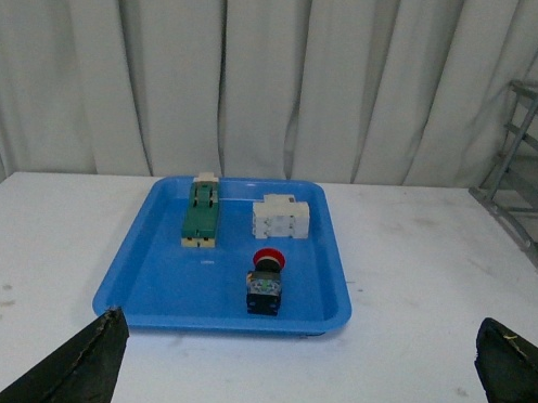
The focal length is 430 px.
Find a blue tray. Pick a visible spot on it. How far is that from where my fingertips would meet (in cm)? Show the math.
Where the fingertips would meet: pixel (293, 314), depth ≈ 10.2 cm
Blue tray: pixel (170, 286), depth ≈ 50.3 cm
Forward = object depth - fingertip depth = 50.3 - 10.2 = 40.1 cm
Right of the fingertips ≈ -10.7 cm
Down from the fingertips ≈ 5.2 cm
Straight-line distance = √(forward² + right² + down²) = √(40.1² + (-10.7)² + 5.2²) = 41.8 cm
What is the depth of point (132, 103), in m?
0.657
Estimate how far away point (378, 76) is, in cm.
63.4
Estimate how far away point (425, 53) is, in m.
0.616
